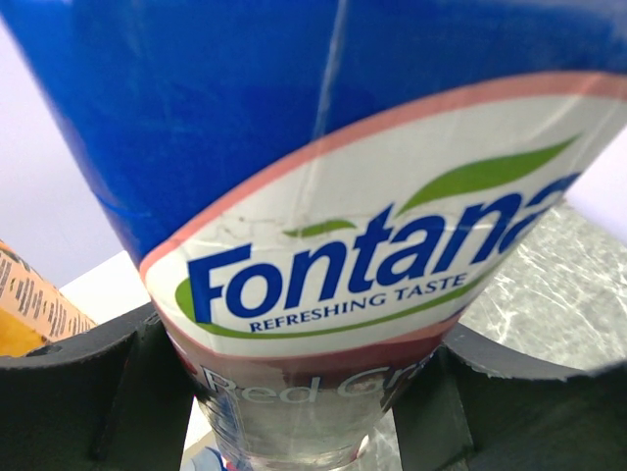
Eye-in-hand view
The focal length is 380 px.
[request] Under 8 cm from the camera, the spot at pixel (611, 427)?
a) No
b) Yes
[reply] b
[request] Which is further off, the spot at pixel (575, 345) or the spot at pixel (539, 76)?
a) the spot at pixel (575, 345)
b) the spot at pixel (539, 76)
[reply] a
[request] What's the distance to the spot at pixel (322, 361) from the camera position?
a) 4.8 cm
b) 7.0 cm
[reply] b
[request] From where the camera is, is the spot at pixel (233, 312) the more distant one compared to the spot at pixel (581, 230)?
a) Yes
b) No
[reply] b
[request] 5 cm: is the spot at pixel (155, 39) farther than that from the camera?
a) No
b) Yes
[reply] a
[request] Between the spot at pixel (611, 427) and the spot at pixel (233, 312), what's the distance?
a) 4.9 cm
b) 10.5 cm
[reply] a
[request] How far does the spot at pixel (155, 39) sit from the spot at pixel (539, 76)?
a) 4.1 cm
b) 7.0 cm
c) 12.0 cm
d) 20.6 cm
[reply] a
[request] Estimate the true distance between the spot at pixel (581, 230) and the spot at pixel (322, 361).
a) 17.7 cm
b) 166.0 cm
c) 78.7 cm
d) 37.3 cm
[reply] c
